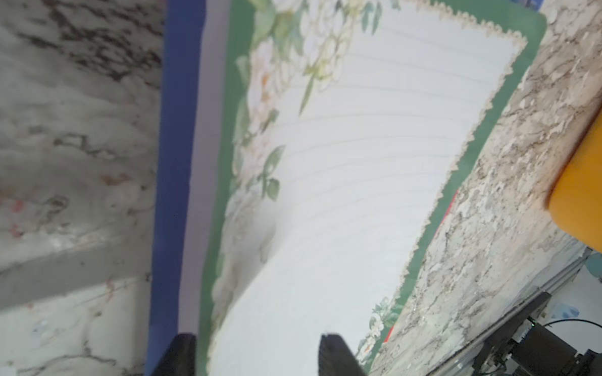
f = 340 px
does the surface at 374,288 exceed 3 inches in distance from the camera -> yes
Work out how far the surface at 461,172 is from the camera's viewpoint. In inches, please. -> 8.0 inches
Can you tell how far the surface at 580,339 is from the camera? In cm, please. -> 79.5 centimetres
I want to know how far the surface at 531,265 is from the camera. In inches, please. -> 18.3 inches
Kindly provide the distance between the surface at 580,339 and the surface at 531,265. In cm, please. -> 47.2 centimetres
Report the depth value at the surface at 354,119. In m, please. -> 0.115 metres
